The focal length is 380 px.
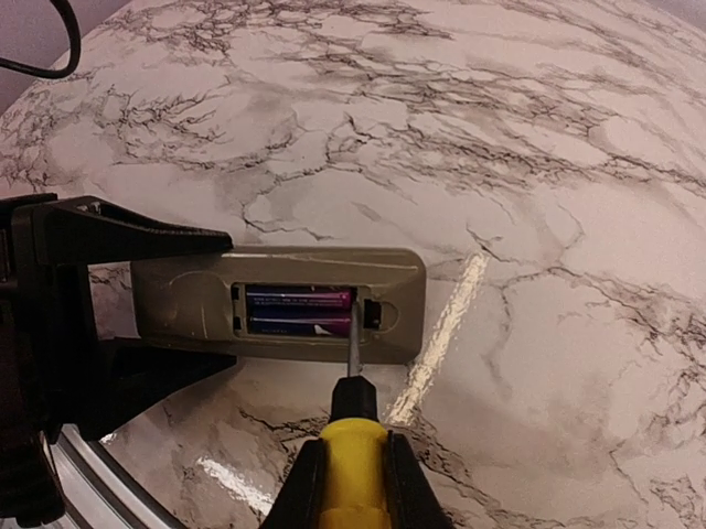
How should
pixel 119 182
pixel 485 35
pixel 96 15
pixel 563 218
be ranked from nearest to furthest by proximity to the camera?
1. pixel 563 218
2. pixel 119 182
3. pixel 485 35
4. pixel 96 15

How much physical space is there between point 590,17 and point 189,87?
0.423m

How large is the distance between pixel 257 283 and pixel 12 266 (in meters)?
0.097

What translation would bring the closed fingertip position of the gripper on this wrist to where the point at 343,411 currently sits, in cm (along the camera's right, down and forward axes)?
(-0.2, -1.2, 0.2)

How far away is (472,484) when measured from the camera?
0.452ft

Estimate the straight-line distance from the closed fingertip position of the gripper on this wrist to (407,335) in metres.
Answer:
0.064

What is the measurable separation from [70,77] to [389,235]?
1.533 ft

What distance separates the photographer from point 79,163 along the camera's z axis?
26.6 cm

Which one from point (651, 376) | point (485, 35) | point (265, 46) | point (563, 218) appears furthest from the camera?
point (265, 46)

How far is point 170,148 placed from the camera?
9.96 inches

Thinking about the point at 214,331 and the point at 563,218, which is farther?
the point at 563,218

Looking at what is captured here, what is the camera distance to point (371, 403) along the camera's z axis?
0.327 ft

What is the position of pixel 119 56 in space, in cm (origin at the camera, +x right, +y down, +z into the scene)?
(-26.8, -24.5, 35.4)

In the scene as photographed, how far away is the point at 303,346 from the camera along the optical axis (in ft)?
0.498

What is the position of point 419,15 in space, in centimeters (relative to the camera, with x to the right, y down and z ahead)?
(7.1, -23.2, 30.4)

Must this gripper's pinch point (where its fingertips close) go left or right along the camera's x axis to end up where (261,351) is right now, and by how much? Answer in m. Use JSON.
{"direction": "left", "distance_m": 0.037}

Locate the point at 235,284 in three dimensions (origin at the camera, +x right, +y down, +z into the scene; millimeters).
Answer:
(-44, 9, 149)

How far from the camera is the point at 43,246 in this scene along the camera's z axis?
0.101 metres

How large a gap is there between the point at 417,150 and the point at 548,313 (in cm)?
12.2

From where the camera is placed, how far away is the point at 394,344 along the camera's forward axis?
0.494 feet

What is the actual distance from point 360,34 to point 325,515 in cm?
34.0

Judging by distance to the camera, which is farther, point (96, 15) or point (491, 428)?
point (96, 15)

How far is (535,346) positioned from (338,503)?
130 millimetres

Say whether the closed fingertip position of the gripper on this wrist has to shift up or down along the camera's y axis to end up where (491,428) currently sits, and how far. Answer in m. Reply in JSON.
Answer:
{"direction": "down", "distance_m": 0.022}

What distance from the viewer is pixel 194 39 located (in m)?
0.335

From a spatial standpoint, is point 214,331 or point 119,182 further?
point 119,182

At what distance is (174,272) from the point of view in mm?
150
